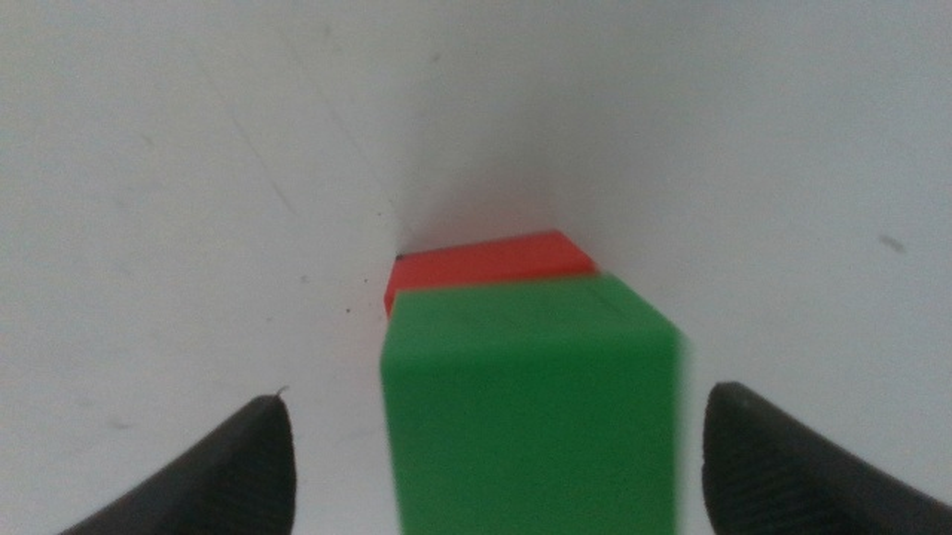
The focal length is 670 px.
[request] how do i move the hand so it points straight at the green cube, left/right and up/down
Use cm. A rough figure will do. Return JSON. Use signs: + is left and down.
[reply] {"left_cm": 0, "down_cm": -1}
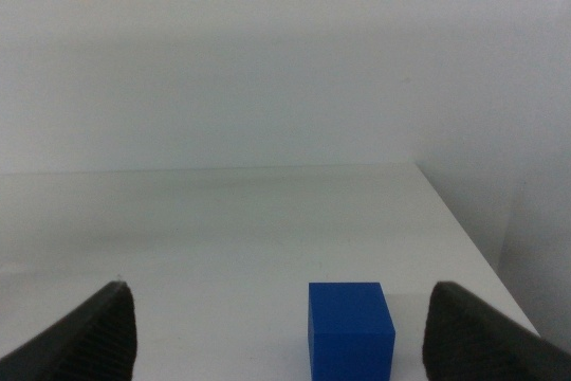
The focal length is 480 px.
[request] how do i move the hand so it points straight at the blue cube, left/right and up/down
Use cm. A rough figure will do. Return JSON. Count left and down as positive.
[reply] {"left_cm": -5, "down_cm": 11}
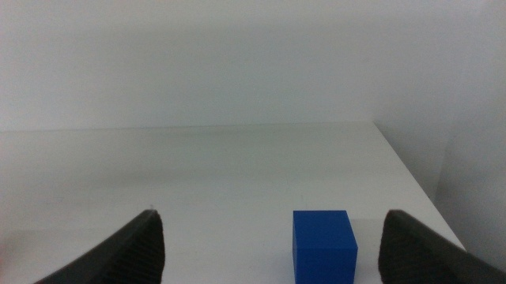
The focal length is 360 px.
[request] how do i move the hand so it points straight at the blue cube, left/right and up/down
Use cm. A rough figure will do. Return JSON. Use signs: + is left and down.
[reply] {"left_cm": -5, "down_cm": 11}
